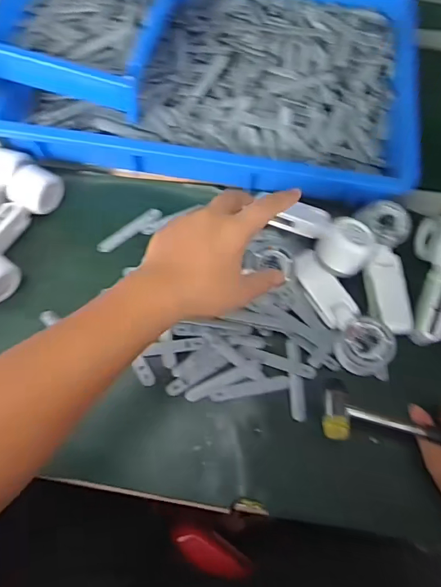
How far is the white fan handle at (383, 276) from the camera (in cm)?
57.6
